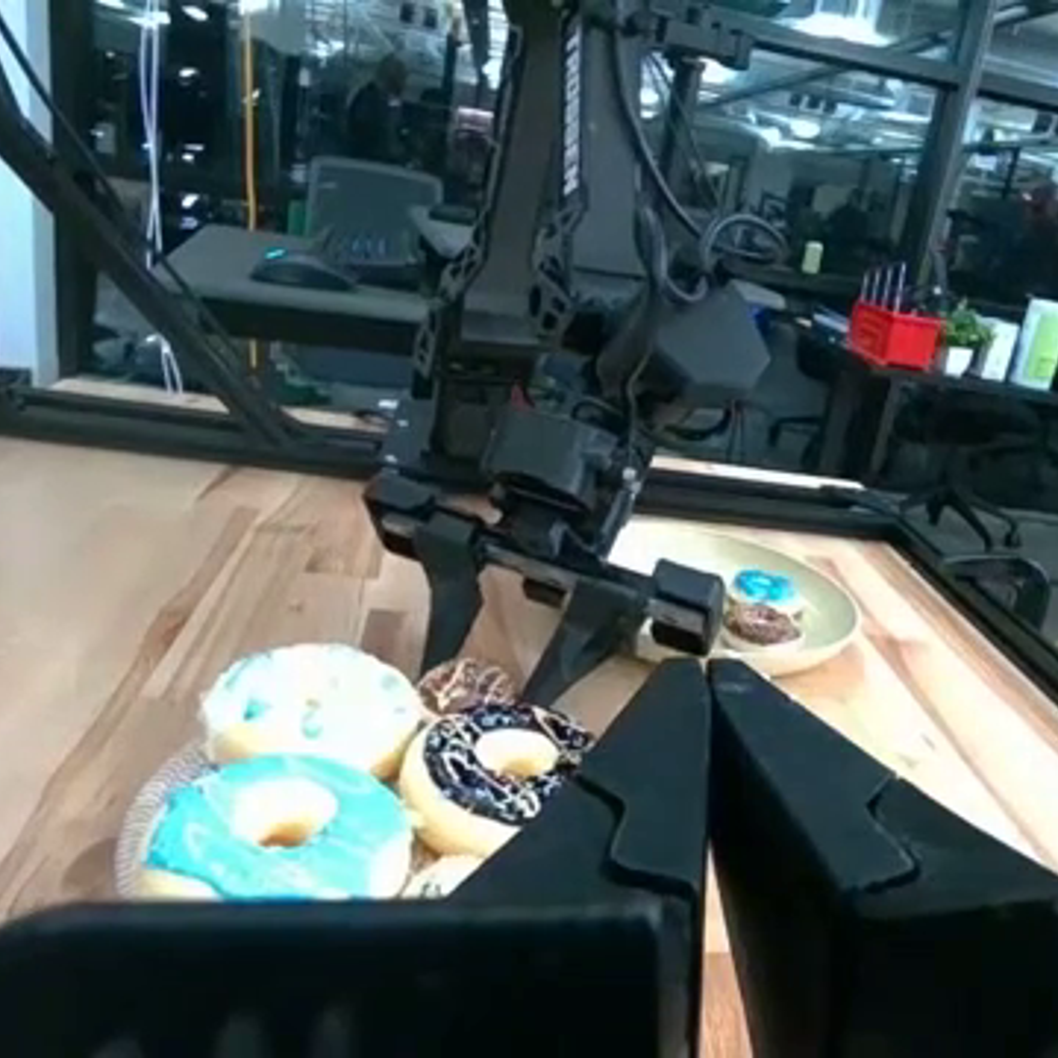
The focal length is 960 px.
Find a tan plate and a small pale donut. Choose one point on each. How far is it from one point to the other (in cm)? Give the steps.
Tan plate: at (824, 621), depth ≈ 61.2 cm
Small pale donut: at (301, 700), depth ≈ 37.1 cm
Offset across the image ≈ 25.5 cm
Depth offset = 61.2 − 37.1 = 24.1 cm
Straight-line distance = √(offset across the image² + depth offset²) = √(25.5² + 24.1²) = 35.1 cm
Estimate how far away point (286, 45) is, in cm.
321.3
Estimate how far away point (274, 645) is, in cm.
48.7
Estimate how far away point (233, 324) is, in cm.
111.4
